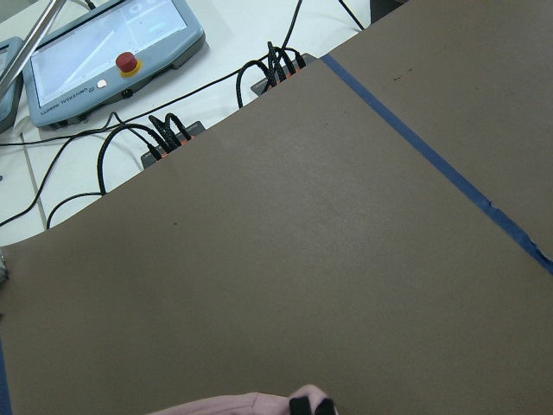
Quick one: depth of the point at (110, 396)? A rough figure will do. Reply in plain English.
I'd say 300 mm.
Quick one: depth of the point at (12, 112)? A rough figure will do. Reply in plain English.
I'd say 649 mm.
Quick one: depth of the point at (251, 157)? A rough figure will do. Reply in plain English.
I'd say 378 mm.
Quick one: depth of the point at (1, 55)? A rough figure will do. Reply in plain English.
I'd say 713 mm.
Quick one: depth of the point at (193, 60)? A rough figure will do. Reply in plain English.
I'd say 622 mm.
Quick one: depth of the point at (434, 326)? A rough figure will do. Reply in plain English.
I'd say 272 mm.
